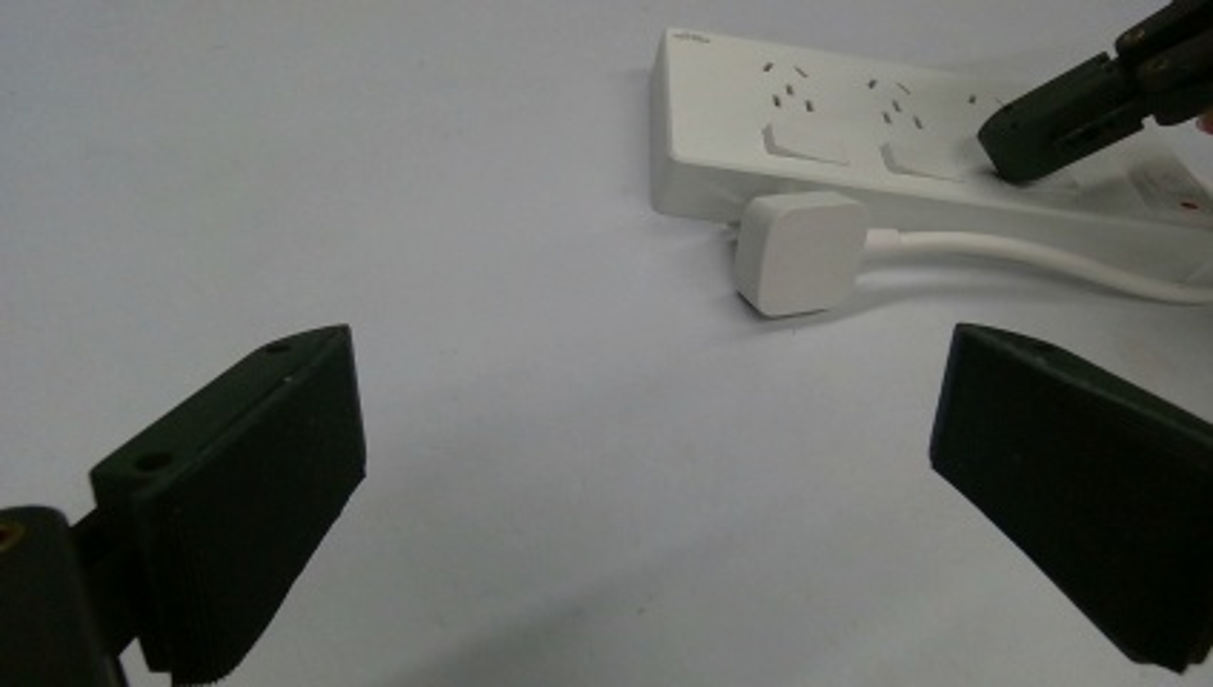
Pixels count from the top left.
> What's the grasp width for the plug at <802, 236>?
3.9 centimeters
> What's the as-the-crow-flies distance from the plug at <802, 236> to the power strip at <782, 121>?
6.3 centimeters
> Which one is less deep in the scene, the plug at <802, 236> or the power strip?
The plug
